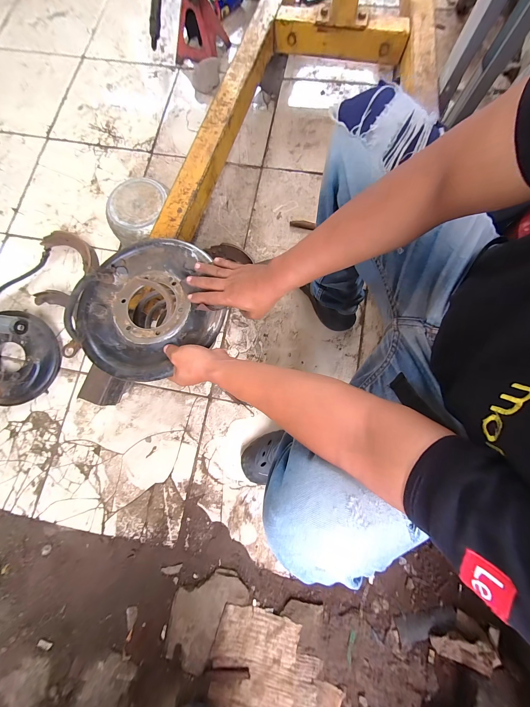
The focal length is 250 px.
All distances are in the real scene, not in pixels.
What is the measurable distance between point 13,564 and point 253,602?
61.5 cm

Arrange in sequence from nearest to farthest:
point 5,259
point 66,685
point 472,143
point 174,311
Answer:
1. point 472,143
2. point 174,311
3. point 66,685
4. point 5,259

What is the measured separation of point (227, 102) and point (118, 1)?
35.15 inches

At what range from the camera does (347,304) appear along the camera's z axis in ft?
2.05

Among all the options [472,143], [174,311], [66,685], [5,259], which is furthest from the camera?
[5,259]

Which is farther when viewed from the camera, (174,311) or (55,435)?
(55,435)

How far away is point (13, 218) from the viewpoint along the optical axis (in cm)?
81.8

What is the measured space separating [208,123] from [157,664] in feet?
4.56

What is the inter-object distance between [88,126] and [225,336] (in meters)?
0.93

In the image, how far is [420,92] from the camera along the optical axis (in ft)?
2.26

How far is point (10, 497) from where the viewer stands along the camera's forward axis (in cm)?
65.9

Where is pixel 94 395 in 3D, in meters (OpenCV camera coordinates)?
(-0.384, 0.095, 0.553)

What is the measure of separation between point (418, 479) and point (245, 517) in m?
0.59

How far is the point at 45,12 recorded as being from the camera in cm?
96.3

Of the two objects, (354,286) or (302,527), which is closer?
(302,527)

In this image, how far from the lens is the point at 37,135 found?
870mm

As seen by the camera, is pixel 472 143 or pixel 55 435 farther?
pixel 55 435

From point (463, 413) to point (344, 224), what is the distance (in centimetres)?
23.7

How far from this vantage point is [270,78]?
920 millimetres

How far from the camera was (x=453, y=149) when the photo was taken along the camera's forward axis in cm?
21.6

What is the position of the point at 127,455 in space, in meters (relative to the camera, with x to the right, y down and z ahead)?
(-0.381, 0.285, 0.683)

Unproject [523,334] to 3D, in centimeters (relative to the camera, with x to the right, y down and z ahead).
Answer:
(20.0, -1.5, 19.2)

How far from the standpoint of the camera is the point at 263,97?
0.91 metres
